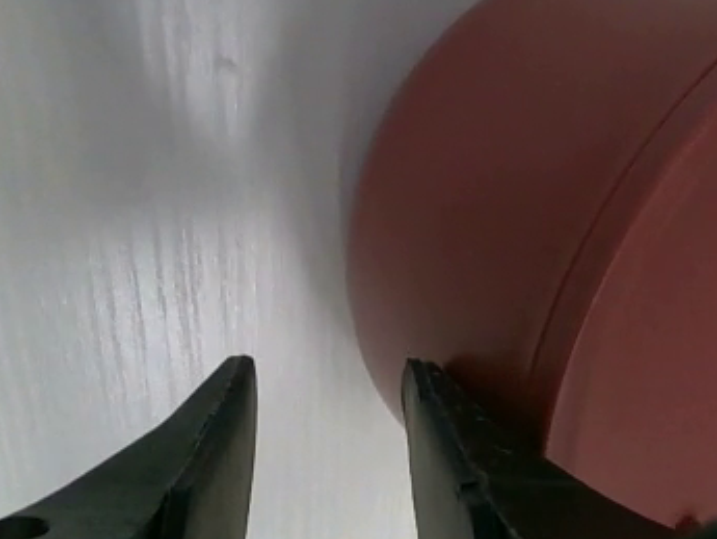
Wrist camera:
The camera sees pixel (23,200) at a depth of 172 mm.
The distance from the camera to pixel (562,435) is 121 mm.
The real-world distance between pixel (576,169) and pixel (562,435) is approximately 40 mm.
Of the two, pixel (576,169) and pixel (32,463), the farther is pixel (32,463).
